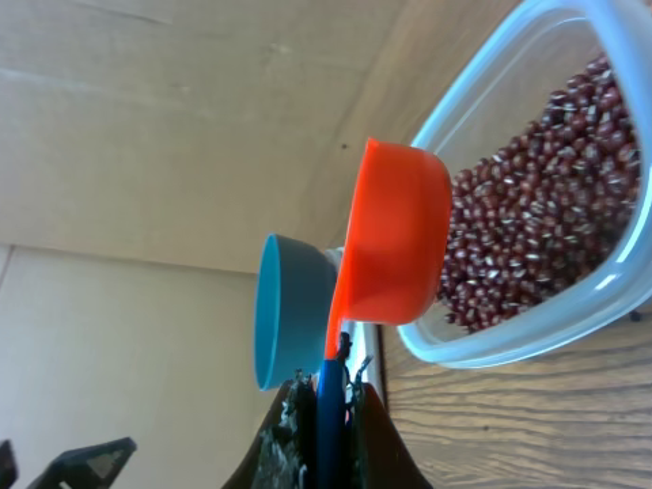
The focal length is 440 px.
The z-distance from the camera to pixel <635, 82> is 111 millimetres.
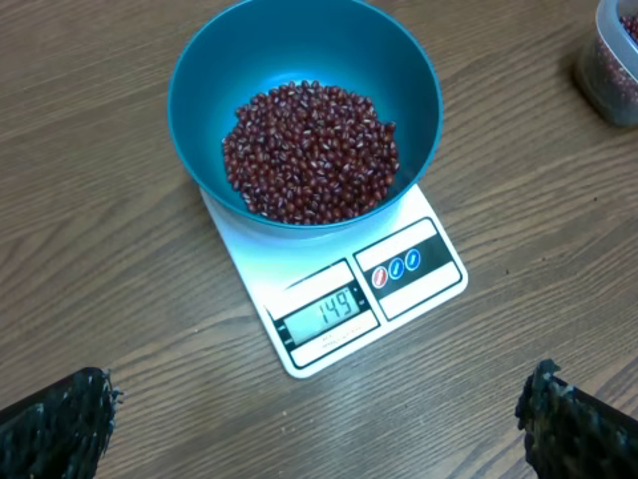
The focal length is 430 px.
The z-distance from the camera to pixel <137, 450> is 298 millimetres.
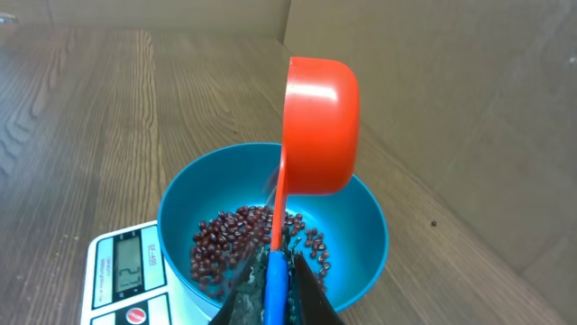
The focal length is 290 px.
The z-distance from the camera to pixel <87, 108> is 470 millimetres.
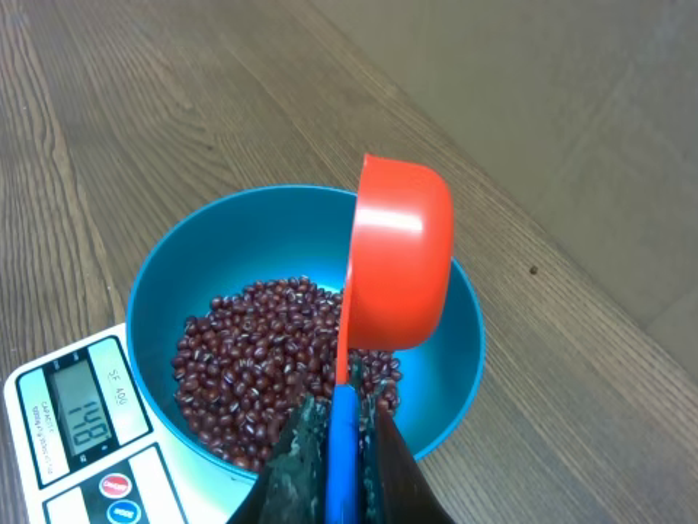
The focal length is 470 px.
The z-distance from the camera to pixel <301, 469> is 67 millimetres.
